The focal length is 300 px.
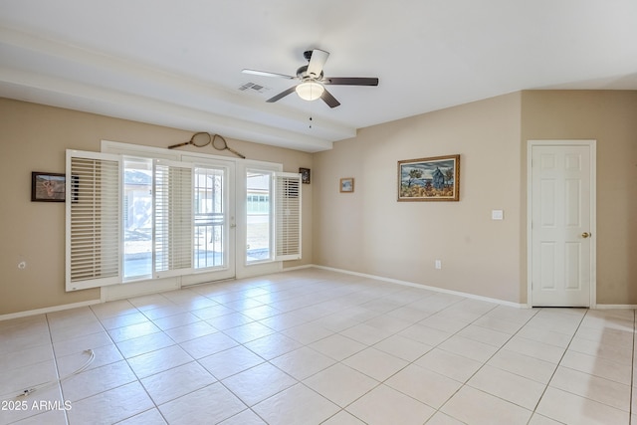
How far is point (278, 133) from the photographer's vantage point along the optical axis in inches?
206

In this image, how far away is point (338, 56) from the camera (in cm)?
298

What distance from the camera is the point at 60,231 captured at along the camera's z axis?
3684mm

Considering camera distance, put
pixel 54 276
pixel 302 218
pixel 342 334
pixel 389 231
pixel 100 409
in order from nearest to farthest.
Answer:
pixel 100 409 < pixel 342 334 < pixel 54 276 < pixel 389 231 < pixel 302 218

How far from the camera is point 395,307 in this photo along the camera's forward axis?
3869 mm

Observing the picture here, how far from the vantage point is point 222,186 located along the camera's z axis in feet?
17.1

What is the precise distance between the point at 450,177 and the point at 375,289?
2.04 meters

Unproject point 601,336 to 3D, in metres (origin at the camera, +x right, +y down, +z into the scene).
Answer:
(2.80, 1.23, 2.96)

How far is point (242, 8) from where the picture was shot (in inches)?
90.6

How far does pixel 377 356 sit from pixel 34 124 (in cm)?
456

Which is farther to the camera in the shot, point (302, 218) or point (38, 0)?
point (302, 218)

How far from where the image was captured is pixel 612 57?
2969mm

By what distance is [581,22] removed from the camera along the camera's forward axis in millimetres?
2422

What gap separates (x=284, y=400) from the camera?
2.00m

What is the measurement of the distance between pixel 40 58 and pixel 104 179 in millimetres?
1569

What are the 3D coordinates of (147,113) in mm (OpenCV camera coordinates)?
(-2243, -1295, 3932)

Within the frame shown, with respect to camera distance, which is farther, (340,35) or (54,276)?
(54,276)

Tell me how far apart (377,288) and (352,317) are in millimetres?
1385

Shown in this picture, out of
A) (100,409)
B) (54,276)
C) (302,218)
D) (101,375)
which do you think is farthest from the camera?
(302,218)

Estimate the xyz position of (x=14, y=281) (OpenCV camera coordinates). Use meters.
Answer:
(-3.48, 0.79, 3.42)

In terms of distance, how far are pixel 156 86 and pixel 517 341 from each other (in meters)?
4.60

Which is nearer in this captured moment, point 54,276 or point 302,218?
point 54,276

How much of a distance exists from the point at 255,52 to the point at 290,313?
9.48 feet
